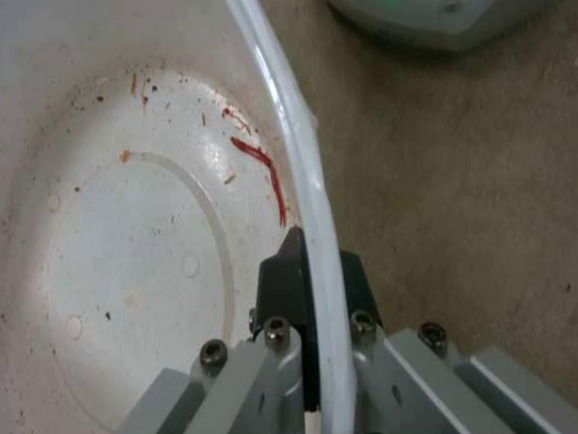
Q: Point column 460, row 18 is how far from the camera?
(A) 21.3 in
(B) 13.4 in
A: (A) 21.3 in
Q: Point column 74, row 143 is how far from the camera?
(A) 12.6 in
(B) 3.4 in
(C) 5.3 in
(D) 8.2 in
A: (D) 8.2 in
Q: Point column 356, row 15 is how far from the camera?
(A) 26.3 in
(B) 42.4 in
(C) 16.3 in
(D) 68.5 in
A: (A) 26.3 in
